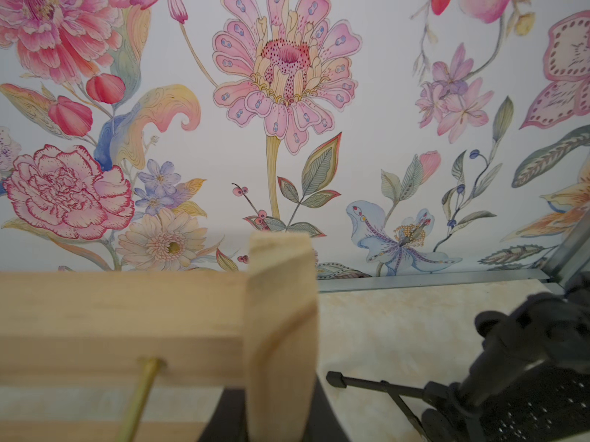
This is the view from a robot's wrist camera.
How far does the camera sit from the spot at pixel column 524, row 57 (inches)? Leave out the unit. 11.2
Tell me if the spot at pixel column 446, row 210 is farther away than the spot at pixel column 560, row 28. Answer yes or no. Yes.
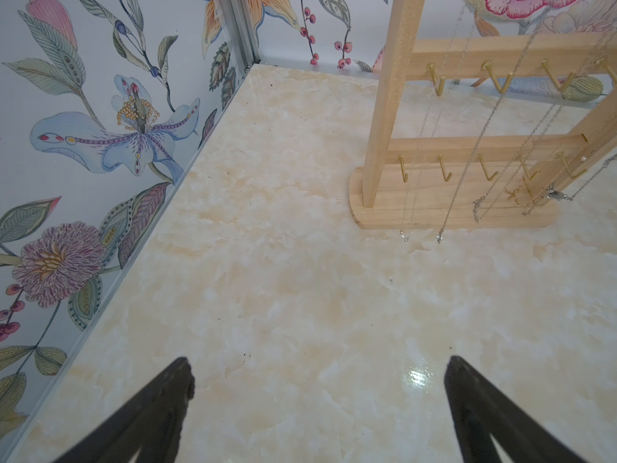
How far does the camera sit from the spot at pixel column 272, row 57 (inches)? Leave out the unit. 20.8
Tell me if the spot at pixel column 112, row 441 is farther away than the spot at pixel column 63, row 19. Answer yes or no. No.
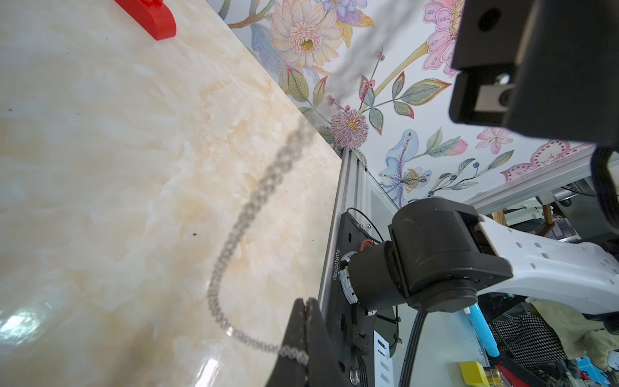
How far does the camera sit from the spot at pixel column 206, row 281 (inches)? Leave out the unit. 6.2
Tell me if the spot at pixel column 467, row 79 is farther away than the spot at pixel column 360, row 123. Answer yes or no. No.
